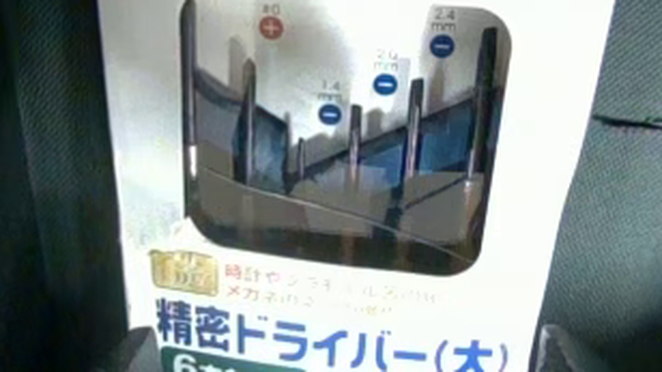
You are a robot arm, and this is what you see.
the card pack at column 353, row 153 camera distance = 4.6 inches
depth of point column 360, row 160 = 4.6 inches
camera-to-point column 299, row 284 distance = 5.0 inches
camera range to point column 123, row 280 = 5.2 inches
more distant: point column 458, row 9 or point column 132, row 246 = Point column 132, row 246
point column 59, row 26 range from camera = 5.1 inches
point column 534, row 50 distance to camera = 4.0 inches
true distance point column 534, row 50 to point column 299, row 284 = 2.3 inches
